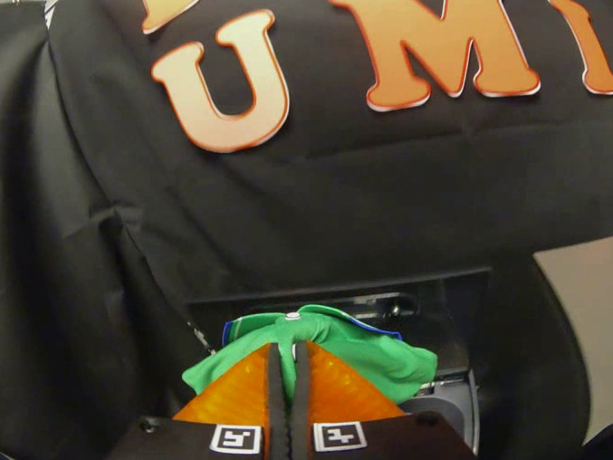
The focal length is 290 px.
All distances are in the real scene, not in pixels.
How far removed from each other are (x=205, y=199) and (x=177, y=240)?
17.6cm

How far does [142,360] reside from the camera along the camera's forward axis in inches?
26.46

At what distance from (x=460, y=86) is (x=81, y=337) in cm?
109.7

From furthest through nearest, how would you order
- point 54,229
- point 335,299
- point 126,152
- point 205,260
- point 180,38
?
point 205,260 → point 126,152 → point 54,229 → point 180,38 → point 335,299

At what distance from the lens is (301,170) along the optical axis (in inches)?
24.33

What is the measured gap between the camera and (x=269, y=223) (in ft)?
2.360

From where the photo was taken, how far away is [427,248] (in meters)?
0.667

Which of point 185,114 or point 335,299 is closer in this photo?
point 335,299

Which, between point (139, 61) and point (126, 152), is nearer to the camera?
point (139, 61)

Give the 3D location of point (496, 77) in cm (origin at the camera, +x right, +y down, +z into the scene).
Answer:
(38.7, -33.8, 40.3)

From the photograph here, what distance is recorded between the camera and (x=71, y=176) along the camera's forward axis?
0.591 metres

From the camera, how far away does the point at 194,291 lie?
85.6cm

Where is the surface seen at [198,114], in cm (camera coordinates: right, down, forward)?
(-23.9, -29.6, 57.4)

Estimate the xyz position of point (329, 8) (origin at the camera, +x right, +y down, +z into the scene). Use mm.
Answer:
(53, -480, 393)

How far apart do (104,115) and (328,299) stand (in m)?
0.783

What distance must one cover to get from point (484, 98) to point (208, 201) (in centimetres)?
70.6

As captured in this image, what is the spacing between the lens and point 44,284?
1.581 ft

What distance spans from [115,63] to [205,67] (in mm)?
301

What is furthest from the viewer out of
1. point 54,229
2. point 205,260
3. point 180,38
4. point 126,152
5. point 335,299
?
point 205,260

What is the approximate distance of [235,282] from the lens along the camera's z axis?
34.28 inches

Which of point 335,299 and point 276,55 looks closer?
point 335,299

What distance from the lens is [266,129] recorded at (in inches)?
22.50

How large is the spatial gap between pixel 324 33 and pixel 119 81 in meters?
0.538
